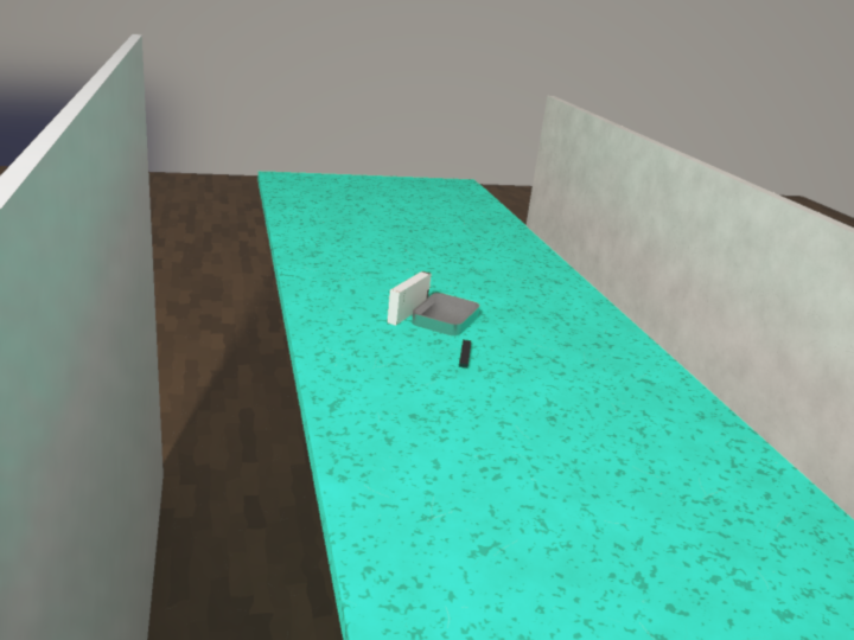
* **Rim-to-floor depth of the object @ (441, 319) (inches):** 0.6
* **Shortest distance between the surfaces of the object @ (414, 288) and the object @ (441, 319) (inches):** 0.3
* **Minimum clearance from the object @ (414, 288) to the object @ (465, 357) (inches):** 4.3
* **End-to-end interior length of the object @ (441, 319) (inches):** 3.8
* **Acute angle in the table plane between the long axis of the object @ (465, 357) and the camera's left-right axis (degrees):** 84
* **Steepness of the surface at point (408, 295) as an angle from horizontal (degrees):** 89
